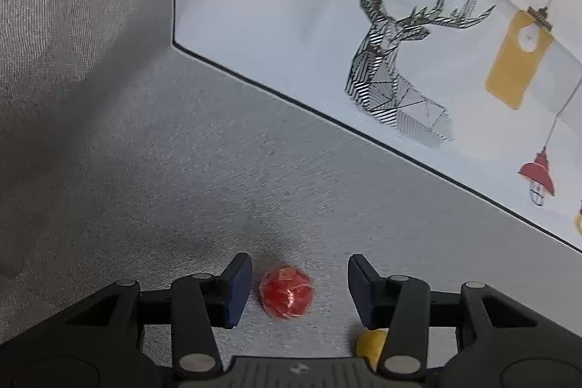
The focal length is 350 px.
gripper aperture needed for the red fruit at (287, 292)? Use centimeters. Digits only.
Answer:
3.0
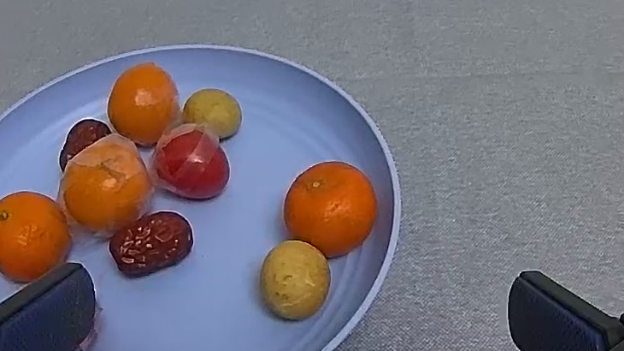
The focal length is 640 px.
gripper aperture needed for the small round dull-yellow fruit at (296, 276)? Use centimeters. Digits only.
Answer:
2.5
